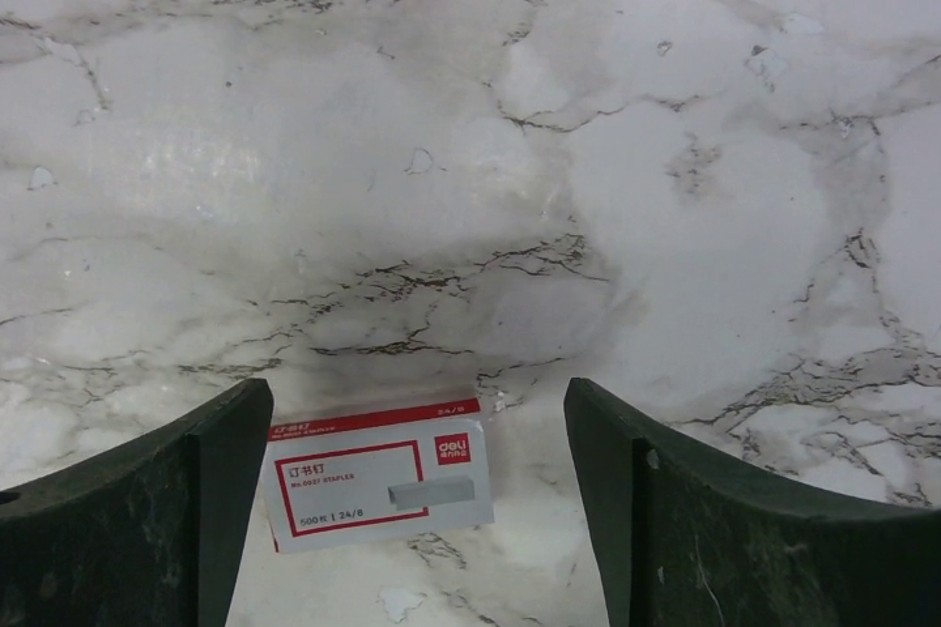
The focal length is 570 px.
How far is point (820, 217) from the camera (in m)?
0.169
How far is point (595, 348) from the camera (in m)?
0.176
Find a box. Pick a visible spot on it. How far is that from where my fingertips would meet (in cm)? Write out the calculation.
Where the fingertips would meet: pixel (419, 389), depth: about 14.9 cm
Box: pixel (377, 473), depth: about 17.2 cm
Forward = object depth - fingertip depth = 17.2 - 14.9 = 2.3 cm
Right of the fingertips: about -1.4 cm
Down from the fingertips: about 2.9 cm
Total distance = sqrt(forward^2 + right^2 + down^2) = sqrt(2.3^2 + (-1.4)^2 + 2.9^2) = 4.0 cm
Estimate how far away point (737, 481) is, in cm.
7.8
